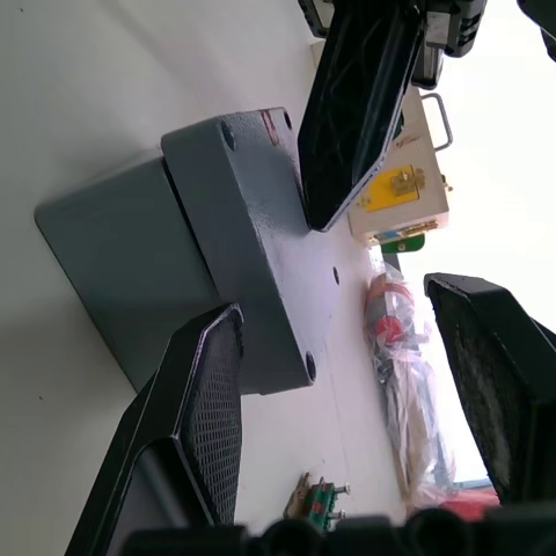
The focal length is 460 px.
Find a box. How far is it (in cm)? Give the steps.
Pixel: (115, 271)
Edge pixels: (155, 157), (286, 389)
Size in pixels = sqrt((286 - 155)^2 + (389 - 157)^2) = 266 px
Actual size ≈ 6.5 cm
Distance from the camera = focal length * actual size / size in pixels = 460 * 6.5 / 266 = 11.2 cm
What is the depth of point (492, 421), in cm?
7.0
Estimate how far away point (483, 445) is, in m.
0.074
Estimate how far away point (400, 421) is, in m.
0.536
